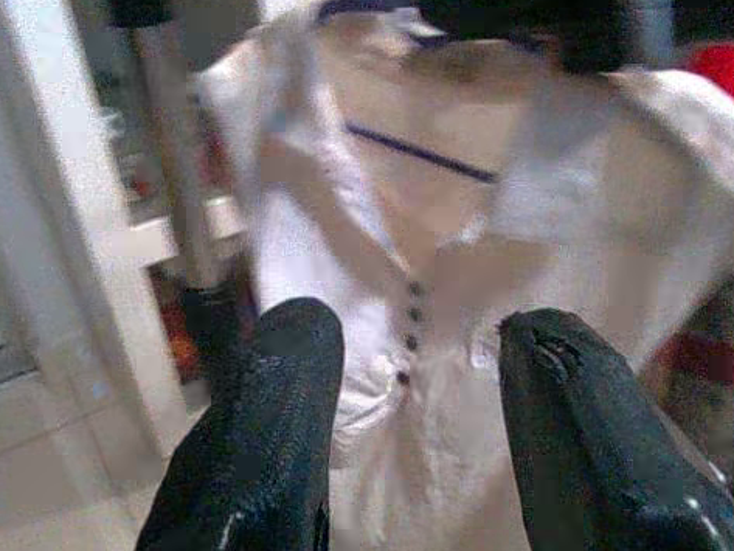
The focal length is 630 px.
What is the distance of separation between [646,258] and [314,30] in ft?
0.729

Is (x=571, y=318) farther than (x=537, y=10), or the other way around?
(x=537, y=10)

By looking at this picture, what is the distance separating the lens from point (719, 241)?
272mm

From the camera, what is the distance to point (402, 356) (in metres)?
0.416

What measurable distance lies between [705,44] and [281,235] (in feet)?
0.936

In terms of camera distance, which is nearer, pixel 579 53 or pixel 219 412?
pixel 219 412

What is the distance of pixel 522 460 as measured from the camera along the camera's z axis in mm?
87

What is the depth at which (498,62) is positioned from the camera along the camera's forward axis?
30.8 cm

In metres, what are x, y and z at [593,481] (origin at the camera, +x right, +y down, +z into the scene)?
(0.023, 0.021, 0.064)

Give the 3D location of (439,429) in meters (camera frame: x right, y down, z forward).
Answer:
(0.047, 0.100, 0.410)

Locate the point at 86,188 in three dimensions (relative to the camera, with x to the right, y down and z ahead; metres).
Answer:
(-0.343, -0.106, 0.770)

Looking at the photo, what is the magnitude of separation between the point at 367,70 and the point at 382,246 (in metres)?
0.104

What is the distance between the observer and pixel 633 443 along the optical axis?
0.212 feet

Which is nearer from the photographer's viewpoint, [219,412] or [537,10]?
[219,412]

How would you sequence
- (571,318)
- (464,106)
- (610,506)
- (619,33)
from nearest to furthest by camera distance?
1. (610,506)
2. (571,318)
3. (619,33)
4. (464,106)

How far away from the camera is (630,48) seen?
0.226 meters

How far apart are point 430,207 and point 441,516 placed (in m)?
0.221

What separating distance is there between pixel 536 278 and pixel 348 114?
15.1cm

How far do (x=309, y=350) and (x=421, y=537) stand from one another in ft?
1.417

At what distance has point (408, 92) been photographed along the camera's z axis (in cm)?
35.6

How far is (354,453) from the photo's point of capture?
46.3 centimetres

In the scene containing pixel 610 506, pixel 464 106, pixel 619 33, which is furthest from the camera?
pixel 464 106

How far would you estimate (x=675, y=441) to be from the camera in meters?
0.066
